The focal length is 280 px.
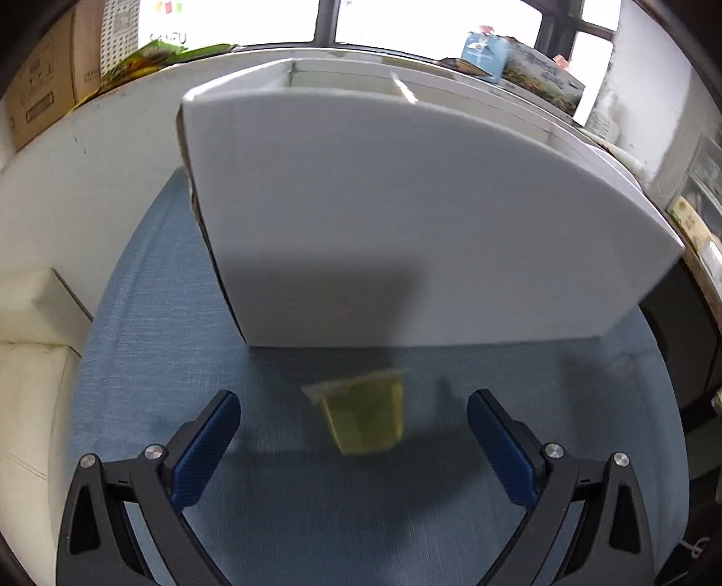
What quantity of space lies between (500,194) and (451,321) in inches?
2.76

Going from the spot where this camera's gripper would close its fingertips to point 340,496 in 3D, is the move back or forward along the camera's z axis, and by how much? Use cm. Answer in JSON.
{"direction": "back", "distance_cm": 2.9}

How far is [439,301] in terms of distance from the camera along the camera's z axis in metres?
0.113

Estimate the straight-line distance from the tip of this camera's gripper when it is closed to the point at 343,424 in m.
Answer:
0.024

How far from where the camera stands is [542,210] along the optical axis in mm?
73

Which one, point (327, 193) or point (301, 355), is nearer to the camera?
point (327, 193)

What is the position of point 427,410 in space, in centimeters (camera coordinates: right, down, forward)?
(3.6, 4.9, 12.9)

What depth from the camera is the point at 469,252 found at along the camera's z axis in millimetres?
90

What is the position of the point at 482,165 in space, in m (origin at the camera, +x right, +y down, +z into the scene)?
(0.034, -0.040, 0.061)

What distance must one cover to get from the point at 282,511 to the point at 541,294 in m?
0.156

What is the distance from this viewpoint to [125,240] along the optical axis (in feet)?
1.020

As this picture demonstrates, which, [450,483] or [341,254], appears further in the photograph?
[450,483]

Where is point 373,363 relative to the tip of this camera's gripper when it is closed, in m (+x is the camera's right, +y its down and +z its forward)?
(0.009, -0.009, 0.011)

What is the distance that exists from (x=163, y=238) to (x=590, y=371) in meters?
0.351

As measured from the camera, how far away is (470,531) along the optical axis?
9.4cm

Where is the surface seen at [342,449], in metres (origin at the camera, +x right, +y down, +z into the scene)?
(-0.006, 0.061, 0.112)

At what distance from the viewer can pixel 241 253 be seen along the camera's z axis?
8.4 cm

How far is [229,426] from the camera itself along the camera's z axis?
0.327 ft

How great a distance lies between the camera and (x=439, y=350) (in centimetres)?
14.9

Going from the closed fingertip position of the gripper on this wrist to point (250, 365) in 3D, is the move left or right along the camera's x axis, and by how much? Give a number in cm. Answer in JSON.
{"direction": "left", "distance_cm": 5.3}

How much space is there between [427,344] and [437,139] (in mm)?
109

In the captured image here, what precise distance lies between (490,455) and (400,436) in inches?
1.79

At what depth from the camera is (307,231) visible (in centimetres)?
7.9

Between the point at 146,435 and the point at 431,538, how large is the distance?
0.481ft

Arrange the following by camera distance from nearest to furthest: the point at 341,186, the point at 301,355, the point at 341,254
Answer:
the point at 341,186
the point at 341,254
the point at 301,355

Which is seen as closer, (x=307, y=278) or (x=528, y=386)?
(x=307, y=278)

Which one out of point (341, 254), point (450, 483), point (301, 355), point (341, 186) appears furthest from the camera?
point (301, 355)
